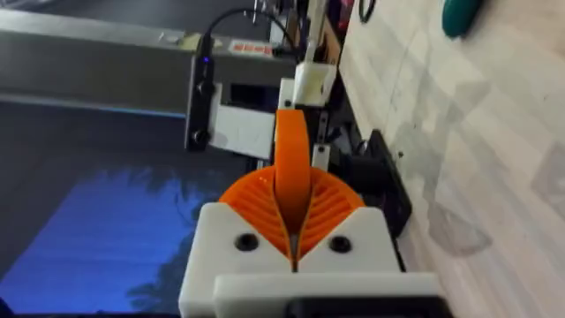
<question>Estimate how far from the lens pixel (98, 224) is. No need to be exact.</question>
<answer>approx. 2.4 meters</answer>
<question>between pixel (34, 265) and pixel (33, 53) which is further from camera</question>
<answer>pixel (33, 53)</answer>
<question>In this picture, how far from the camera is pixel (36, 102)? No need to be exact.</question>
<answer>approx. 3.1 meters</answer>
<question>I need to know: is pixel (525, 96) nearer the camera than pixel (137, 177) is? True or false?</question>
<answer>true</answer>
